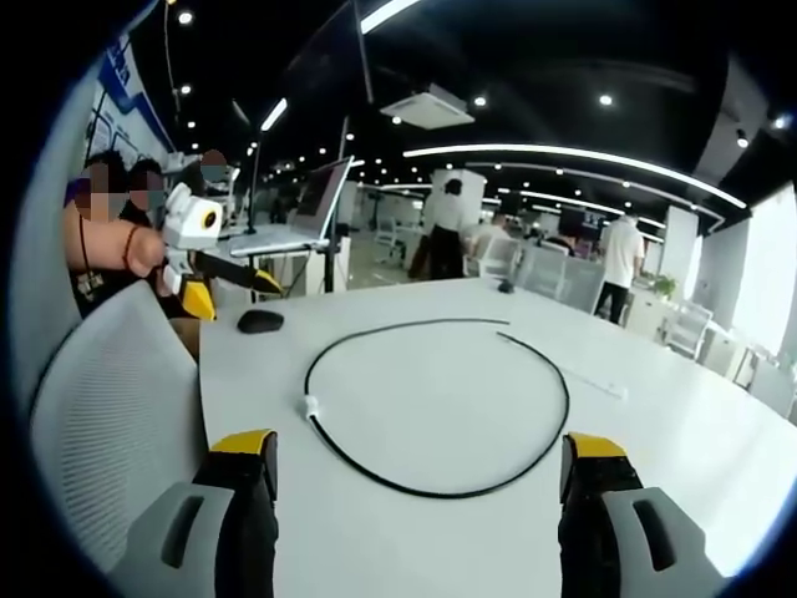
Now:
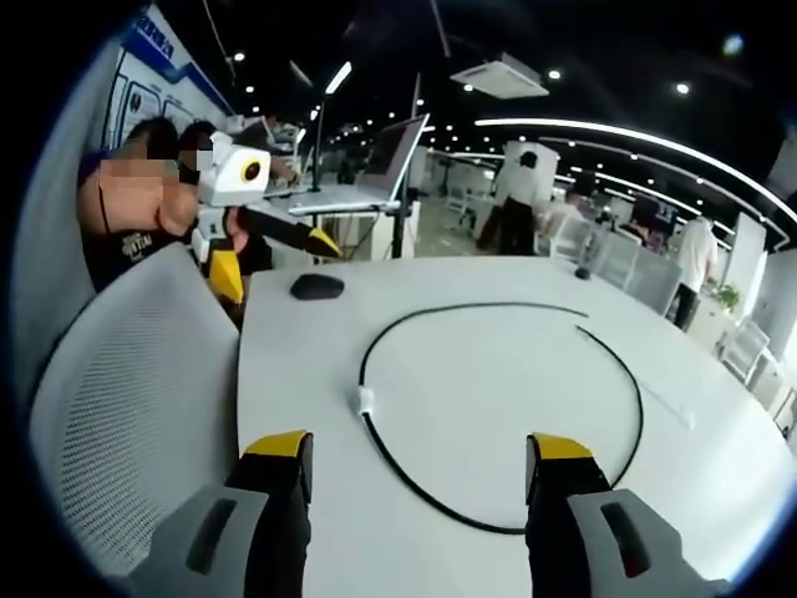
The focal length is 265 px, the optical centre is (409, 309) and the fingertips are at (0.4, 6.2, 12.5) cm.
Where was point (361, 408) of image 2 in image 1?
[308, 412]
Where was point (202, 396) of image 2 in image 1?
[173, 415]
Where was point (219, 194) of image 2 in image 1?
[184, 239]
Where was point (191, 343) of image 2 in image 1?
[160, 370]
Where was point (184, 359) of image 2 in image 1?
[156, 383]
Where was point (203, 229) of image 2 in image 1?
[175, 266]
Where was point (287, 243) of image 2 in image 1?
[236, 283]
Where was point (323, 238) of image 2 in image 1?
[267, 277]
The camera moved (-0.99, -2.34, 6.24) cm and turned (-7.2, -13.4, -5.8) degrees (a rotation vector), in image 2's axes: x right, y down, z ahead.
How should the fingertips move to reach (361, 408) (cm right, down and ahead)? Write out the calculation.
Same point in image 1: (308, 412)
Lens distortion: too large to triangulate
Estimated depth: about 25.3 cm
Right of the camera: about -4.9 cm
Down from the camera: about 10.1 cm
Offset = (right, down, depth) - fingertips = (-4.9, 10.1, 25.3) - (0.4, 6.2, 12.5) = (-5.3, 3.9, 12.8) cm
If I closed now, would that point be between the fingertips? no
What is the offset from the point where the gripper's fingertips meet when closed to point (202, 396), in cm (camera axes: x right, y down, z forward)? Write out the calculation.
Same point in image 1: (173, 415)
Lens distortion: too large to triangulate
Estimated depth: about 20.2 cm
Right of the camera: about -21.6 cm
Down from the camera: about 9.1 cm
Offset = (right, down, depth) - fingertips = (-21.6, 9.1, 20.2) - (0.4, 6.2, 12.5) = (-22.0, 2.9, 7.7) cm
If I closed now, would that point be between the fingertips? no
